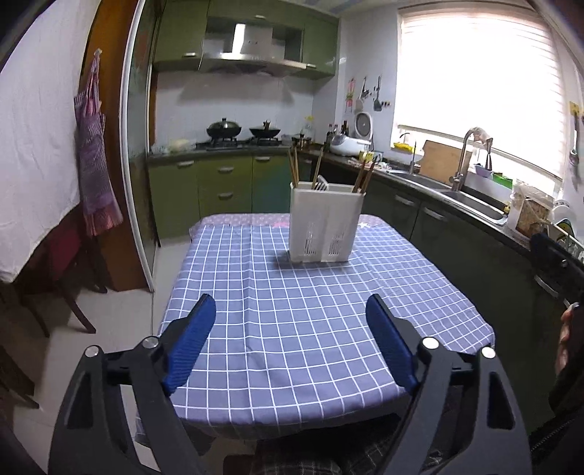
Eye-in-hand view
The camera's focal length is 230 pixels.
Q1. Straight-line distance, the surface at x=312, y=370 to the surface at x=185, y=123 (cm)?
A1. About 228.9 centimetres

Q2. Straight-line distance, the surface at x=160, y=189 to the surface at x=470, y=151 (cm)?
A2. About 226.7 centimetres

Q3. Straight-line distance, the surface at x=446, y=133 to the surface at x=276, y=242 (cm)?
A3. About 148.0 centimetres

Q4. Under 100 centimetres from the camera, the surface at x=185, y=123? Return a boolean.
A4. False

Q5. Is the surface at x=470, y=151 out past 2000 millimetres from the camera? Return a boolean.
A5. False

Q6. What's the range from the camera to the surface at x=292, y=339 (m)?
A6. About 0.299 metres

